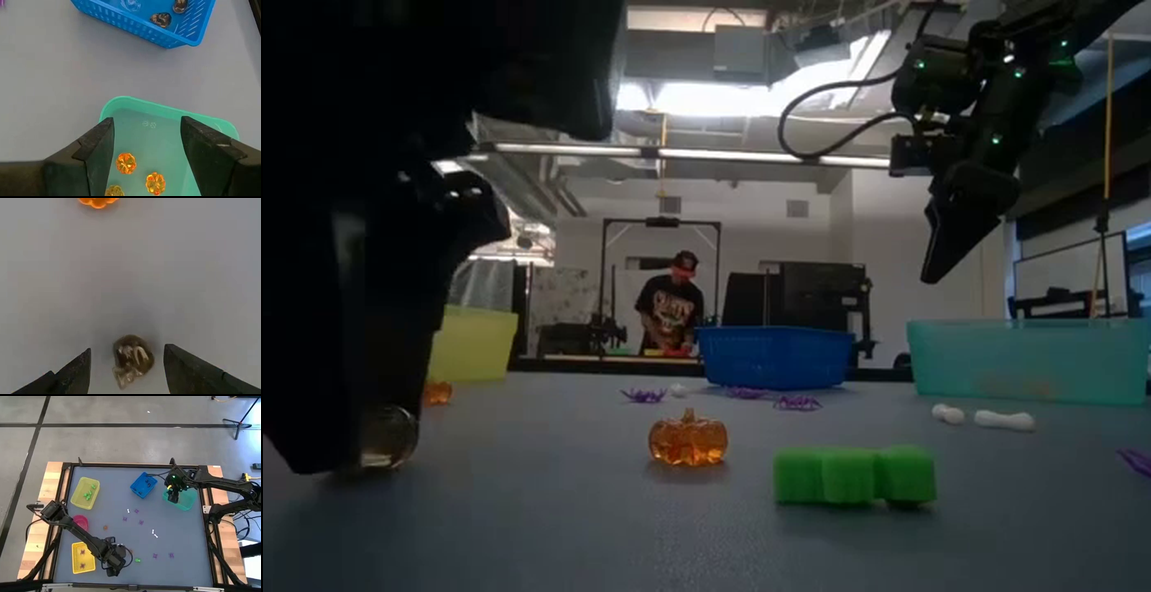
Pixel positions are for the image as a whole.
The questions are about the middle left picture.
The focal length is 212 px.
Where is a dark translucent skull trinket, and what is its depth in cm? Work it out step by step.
Position in the image: (132, 359)
Endpoints: (118, 339), (139, 376)
Size in the image = sqrt((139 - 118)**2 + (376 - 339)**2) = 43 px
Physical size ~ 2.2 cm
Distance = focal length * physical size / size in the image = 212 * 2.2 / 43 = 10.8 cm
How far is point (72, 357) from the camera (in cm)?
11.4
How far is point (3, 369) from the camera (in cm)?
11.3
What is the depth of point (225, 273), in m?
0.111
